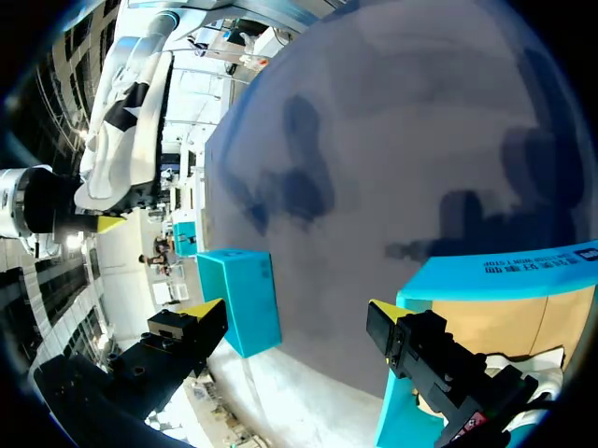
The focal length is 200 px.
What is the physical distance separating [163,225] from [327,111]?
15.474ft

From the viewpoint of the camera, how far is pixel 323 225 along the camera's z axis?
0.395 m

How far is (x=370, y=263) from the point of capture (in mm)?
320

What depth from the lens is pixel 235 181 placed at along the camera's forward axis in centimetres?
70.1

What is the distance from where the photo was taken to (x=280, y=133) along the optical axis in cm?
47.7

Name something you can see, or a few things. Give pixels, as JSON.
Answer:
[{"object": "held shoe", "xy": [122, 122]}]

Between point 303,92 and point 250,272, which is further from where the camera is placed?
point 250,272

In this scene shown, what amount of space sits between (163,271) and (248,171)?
618.8 centimetres

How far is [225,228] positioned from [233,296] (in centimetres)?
41.0

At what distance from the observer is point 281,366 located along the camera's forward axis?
6.883 ft

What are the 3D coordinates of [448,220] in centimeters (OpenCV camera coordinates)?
(20.9, -1.1, 21.6)

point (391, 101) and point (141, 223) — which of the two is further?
point (141, 223)

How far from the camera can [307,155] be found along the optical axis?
1.353 feet

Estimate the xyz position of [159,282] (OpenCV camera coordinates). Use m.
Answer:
(-4.507, 1.757, 5.133)

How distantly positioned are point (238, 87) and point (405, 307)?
336.4 centimetres

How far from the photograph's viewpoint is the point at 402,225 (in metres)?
0.273

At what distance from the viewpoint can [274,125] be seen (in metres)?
0.496

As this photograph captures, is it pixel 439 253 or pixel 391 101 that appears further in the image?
pixel 391 101
